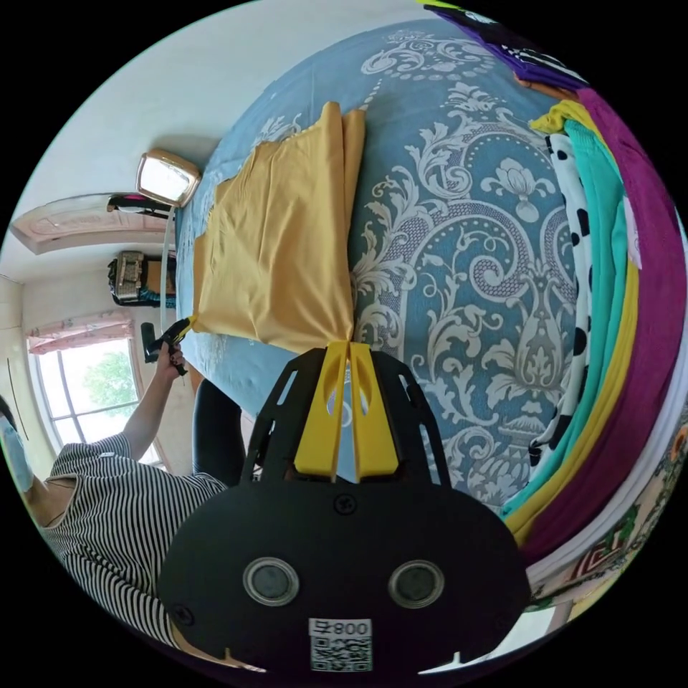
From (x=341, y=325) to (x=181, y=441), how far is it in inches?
194.26

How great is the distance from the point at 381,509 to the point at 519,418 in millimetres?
187

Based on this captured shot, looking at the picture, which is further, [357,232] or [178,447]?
[178,447]

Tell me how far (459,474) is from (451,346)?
5.72 inches

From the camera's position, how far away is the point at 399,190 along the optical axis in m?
0.185

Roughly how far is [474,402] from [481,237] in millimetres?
160

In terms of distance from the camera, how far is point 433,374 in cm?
19.5

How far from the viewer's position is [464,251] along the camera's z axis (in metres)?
0.160

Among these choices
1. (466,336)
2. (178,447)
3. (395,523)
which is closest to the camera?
(395,523)

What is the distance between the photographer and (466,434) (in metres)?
0.175

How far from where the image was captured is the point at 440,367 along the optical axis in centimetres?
19.0

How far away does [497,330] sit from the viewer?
153 millimetres

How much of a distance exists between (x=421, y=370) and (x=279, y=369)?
256mm

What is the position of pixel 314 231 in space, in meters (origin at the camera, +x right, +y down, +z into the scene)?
(-0.045, -0.164, 0.247)

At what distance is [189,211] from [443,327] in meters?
1.536

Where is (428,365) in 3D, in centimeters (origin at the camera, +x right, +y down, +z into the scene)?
(8.4, 1.6, 19.7)

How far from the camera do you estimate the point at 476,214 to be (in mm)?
144

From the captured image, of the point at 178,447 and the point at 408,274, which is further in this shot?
the point at 178,447

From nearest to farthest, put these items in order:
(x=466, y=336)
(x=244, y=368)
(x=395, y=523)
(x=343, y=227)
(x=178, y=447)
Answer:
(x=395, y=523) < (x=466, y=336) < (x=343, y=227) < (x=244, y=368) < (x=178, y=447)

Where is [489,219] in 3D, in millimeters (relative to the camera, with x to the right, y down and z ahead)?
(136, -124, 138)

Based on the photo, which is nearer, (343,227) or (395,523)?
(395,523)

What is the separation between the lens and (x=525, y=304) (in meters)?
0.134

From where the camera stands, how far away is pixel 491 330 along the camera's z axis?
6.16 inches
